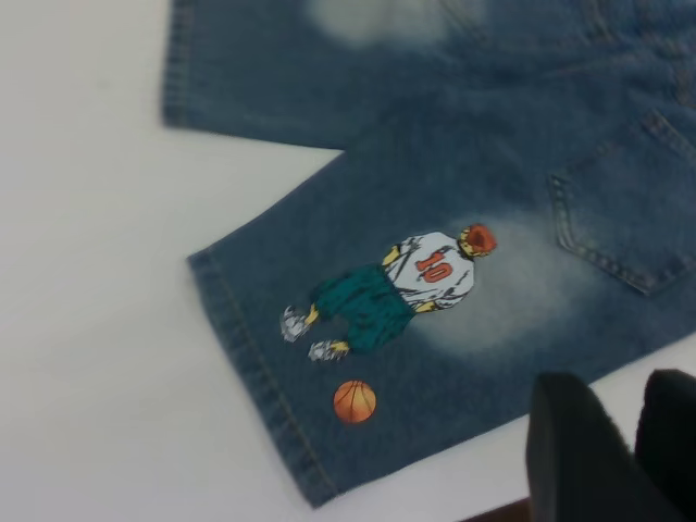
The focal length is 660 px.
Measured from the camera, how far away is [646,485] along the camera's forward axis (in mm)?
106

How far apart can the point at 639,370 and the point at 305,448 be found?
0.725 ft

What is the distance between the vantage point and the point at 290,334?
419 millimetres

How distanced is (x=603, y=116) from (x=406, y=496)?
29.6 cm

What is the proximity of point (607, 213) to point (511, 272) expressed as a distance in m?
0.080

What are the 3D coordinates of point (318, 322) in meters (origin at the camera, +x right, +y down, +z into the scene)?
(-0.024, 0.035, 0.423)

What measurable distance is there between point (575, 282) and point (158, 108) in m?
0.315

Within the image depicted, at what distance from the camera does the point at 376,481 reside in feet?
1.302

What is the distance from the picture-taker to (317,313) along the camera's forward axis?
42.3 centimetres

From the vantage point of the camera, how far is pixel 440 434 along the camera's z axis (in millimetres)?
401

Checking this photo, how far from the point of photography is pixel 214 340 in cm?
41.9

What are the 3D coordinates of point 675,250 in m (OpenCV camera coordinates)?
(0.214, -0.011, 0.451)

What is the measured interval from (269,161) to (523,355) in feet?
0.712

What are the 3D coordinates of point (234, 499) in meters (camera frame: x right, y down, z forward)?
(-0.070, 0.134, 0.387)

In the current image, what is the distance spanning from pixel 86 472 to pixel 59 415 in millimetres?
38

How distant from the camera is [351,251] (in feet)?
1.445

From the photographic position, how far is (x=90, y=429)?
39.9 cm

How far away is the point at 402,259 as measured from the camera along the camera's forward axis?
1.442ft
